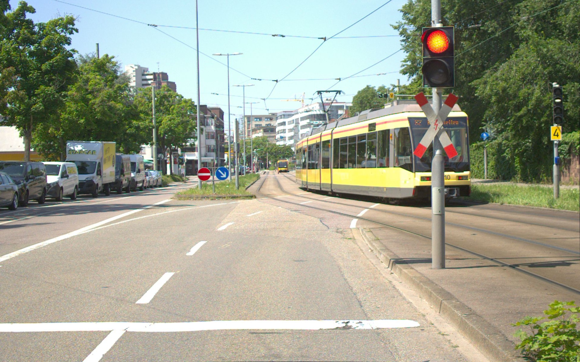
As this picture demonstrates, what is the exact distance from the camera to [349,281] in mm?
12942

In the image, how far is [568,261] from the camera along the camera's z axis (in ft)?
45.7

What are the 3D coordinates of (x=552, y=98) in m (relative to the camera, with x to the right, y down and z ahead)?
(12.81, -3.81, 50.11)

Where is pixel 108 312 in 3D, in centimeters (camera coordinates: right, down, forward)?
(-182, 136, 1049)

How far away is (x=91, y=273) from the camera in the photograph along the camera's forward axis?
14288mm

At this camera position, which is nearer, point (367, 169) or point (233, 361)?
point (233, 361)

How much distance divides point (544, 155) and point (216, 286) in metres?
43.5

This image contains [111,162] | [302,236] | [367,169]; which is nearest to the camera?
[302,236]

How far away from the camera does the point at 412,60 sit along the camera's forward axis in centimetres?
5987

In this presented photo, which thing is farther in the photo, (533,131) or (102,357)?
(533,131)

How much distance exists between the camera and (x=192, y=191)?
151 ft

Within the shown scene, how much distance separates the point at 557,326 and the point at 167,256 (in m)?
9.27

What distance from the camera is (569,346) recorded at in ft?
22.4

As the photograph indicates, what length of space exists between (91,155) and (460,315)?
50159 mm

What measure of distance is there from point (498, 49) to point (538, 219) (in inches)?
1393

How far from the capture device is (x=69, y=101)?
54127mm

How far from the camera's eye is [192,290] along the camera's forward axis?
1236 centimetres

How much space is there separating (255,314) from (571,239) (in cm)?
933

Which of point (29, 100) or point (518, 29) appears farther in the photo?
point (518, 29)

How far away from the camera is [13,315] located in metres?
10.4

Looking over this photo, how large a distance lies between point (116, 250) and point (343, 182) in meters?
27.0

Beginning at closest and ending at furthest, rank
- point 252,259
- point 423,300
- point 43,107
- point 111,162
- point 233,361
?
point 233,361
point 423,300
point 252,259
point 43,107
point 111,162

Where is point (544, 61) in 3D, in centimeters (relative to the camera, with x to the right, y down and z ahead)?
(1272, -571, 5129)
